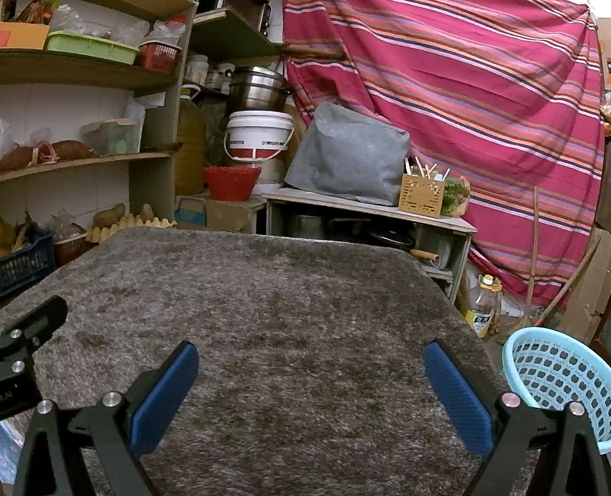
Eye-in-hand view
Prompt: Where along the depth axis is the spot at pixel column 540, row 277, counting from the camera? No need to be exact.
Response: 44 inches

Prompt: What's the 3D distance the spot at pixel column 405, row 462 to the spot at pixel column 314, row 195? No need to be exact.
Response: 39 inches

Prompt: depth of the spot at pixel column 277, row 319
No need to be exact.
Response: 13 inches

